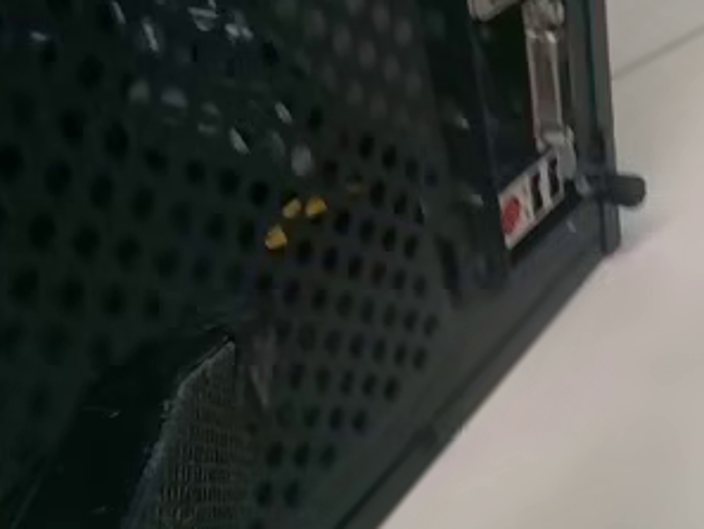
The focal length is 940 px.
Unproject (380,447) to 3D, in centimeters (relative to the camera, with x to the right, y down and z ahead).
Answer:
(0.6, 3.9, 20.0)

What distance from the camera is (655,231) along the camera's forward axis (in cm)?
27.2

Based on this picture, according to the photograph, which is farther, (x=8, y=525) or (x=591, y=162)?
(x=591, y=162)

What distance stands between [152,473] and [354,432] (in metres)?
0.122

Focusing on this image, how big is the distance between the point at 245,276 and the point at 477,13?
78mm

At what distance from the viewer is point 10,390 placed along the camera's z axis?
0.422ft

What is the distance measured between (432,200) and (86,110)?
3.31 inches

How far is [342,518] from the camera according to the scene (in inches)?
7.64

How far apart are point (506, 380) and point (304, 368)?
77mm

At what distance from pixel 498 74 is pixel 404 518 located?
100 mm

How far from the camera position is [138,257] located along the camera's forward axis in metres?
0.141

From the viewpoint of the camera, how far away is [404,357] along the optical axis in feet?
0.655

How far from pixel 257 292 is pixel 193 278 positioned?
0.050 feet

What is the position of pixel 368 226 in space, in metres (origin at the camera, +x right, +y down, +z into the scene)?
(0.004, -0.007, 0.181)

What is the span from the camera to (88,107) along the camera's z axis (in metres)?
0.129

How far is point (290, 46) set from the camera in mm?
154

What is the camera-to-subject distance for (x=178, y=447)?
0.078m

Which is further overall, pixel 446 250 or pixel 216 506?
pixel 446 250

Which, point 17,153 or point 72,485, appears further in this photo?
point 17,153

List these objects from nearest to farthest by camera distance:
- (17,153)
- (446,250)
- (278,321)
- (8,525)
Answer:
1. (8,525)
2. (17,153)
3. (278,321)
4. (446,250)

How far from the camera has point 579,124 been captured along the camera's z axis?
23.5 centimetres

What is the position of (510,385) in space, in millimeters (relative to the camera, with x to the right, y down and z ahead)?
(40, 31, 234)

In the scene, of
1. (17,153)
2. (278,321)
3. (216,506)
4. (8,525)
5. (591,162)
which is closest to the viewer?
(8,525)
